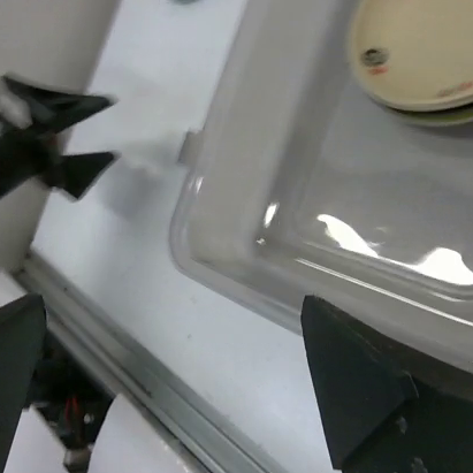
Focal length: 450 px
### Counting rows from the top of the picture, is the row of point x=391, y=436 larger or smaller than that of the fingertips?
Larger.

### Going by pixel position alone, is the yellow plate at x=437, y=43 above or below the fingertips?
Above.

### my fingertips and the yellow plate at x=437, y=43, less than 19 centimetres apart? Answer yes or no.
No.

